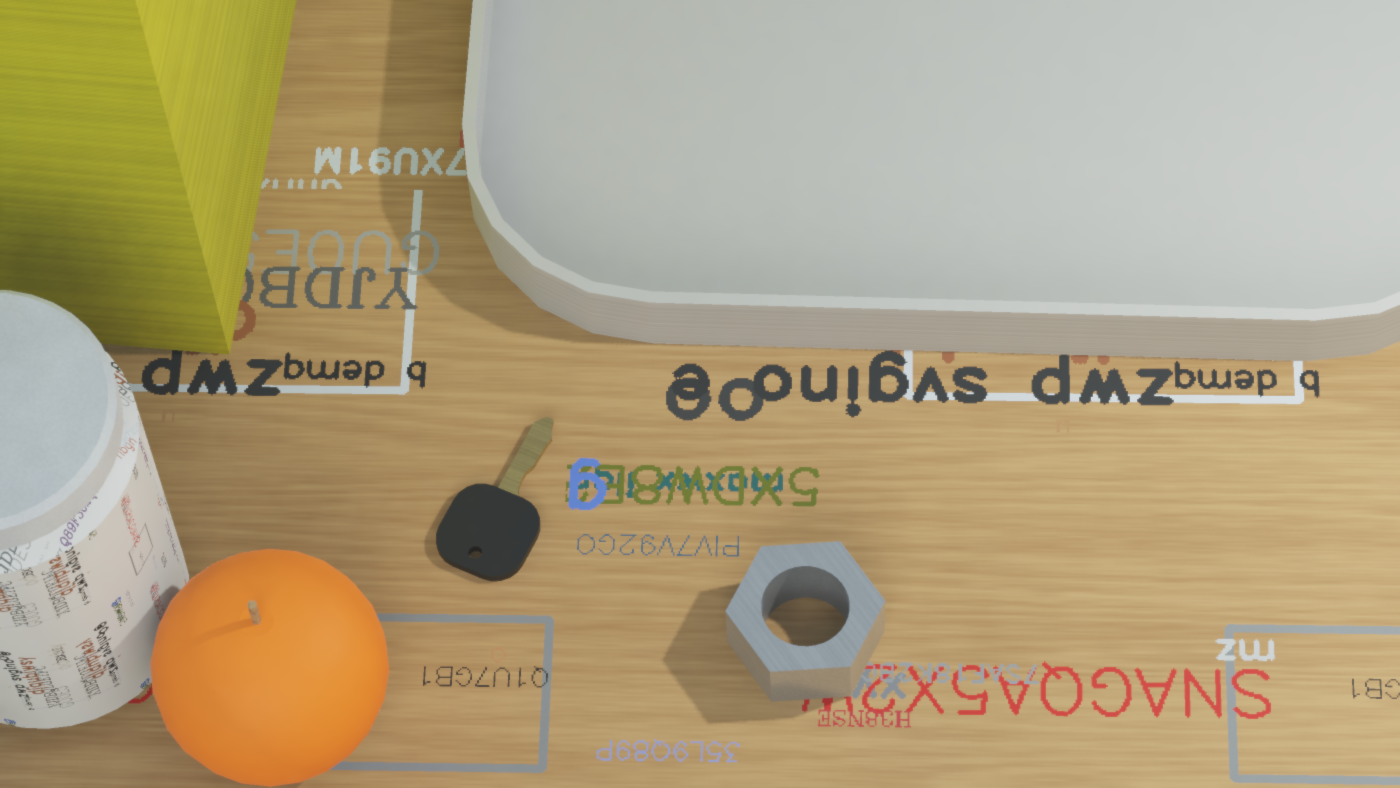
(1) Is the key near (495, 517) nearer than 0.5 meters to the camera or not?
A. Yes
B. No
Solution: B
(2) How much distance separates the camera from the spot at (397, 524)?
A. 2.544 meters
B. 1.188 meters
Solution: B
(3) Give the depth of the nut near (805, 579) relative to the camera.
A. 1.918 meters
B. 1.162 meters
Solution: B
